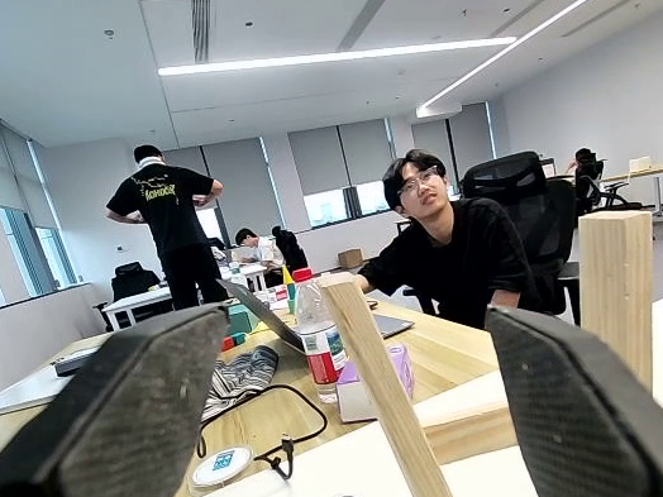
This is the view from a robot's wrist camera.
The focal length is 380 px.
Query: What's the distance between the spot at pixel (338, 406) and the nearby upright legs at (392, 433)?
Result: 0.329 m
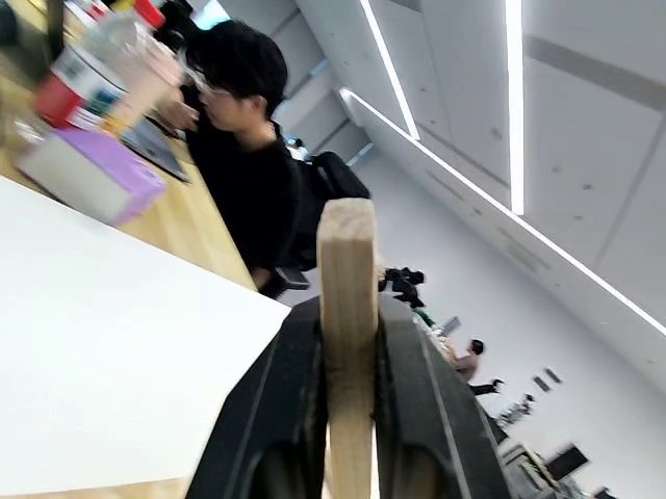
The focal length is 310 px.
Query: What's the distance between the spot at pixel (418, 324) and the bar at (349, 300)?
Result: 0.018 m
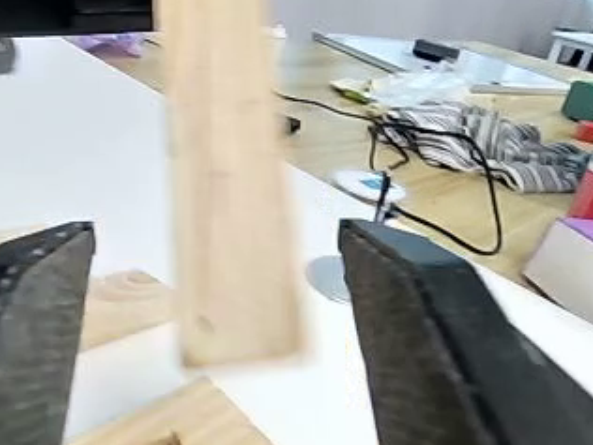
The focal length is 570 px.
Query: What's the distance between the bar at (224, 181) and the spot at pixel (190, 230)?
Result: 0.013 m
